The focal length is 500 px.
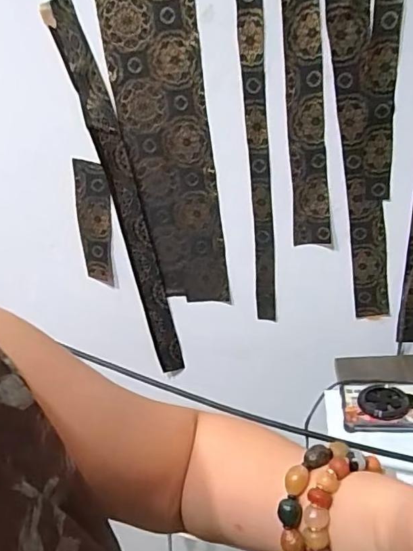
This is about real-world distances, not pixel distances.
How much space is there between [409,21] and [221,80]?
0.717ft

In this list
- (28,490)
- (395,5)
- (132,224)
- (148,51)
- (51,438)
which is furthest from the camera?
(132,224)

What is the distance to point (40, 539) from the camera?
222 mm

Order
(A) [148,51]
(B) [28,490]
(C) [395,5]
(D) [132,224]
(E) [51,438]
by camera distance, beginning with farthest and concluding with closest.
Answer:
(D) [132,224] → (A) [148,51] → (C) [395,5] → (E) [51,438] → (B) [28,490]

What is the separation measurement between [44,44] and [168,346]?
0.442 metres

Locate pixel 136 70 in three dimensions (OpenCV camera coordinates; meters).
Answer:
(-0.084, -0.248, 0.616)

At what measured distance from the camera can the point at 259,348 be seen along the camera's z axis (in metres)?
0.759

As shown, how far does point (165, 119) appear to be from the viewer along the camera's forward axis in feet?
2.075

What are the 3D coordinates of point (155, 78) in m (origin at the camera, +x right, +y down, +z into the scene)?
(-0.062, -0.240, 0.618)

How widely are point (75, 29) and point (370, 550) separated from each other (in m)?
0.615

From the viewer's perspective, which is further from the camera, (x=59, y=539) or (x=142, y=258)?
(x=142, y=258)

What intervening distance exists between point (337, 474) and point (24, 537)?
0.155 m

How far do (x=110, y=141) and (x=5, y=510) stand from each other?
518mm

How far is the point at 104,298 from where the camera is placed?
0.747 metres

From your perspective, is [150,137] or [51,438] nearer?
[51,438]

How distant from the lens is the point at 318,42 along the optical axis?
57.0 centimetres

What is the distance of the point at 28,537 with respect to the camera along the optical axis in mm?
217

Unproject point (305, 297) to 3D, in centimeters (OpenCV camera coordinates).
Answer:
(14.1, 3.2, 70.5)

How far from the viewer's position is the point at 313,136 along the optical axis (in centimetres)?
61.8

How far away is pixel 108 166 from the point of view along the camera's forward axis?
66.6 centimetres

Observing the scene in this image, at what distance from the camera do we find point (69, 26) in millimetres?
607

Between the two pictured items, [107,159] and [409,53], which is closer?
[409,53]

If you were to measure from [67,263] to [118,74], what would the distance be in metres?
0.276
